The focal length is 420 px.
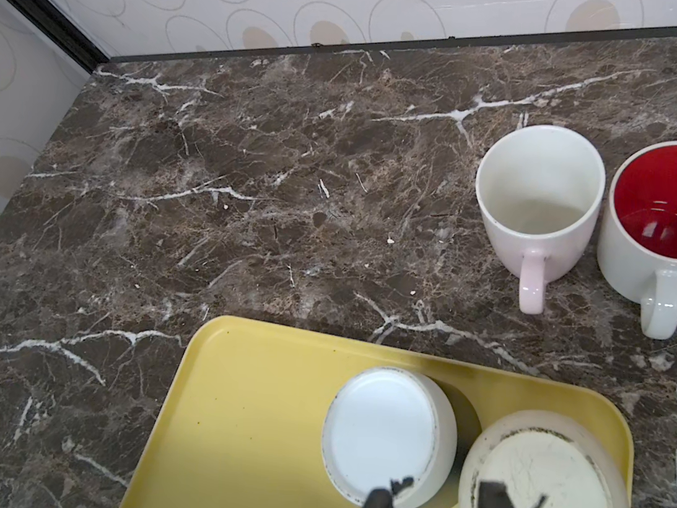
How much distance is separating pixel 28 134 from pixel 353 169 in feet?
1.862

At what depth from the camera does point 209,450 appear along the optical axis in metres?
0.384

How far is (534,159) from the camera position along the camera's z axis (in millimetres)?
275

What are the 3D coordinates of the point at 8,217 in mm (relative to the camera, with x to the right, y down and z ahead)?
(-422, -44, 671)

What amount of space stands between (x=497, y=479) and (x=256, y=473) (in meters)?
0.224

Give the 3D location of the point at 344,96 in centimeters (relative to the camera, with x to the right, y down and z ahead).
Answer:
(1.1, -17.4, 51.1)

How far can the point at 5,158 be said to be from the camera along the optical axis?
0.742 meters

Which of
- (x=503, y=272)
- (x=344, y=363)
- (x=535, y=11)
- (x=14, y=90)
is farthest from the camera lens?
(x=14, y=90)

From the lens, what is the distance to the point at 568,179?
0.269 metres

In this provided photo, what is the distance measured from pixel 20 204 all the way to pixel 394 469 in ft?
2.168

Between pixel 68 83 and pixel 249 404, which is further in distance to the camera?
pixel 68 83

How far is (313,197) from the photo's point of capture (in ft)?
1.515

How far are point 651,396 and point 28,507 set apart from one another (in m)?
0.542

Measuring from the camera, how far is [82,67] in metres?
0.796

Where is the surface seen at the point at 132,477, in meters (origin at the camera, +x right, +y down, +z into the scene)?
(-0.174, 0.184, 0.410)

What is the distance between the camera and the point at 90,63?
791 mm

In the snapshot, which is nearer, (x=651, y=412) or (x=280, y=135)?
(x=651, y=412)

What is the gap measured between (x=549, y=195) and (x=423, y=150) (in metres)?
0.164

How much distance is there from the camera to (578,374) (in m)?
0.276

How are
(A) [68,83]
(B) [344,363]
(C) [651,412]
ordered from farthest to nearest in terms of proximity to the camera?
(A) [68,83] > (B) [344,363] > (C) [651,412]

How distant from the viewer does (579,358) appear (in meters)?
0.280

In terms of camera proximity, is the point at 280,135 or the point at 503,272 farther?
the point at 280,135

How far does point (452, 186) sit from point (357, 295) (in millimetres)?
133
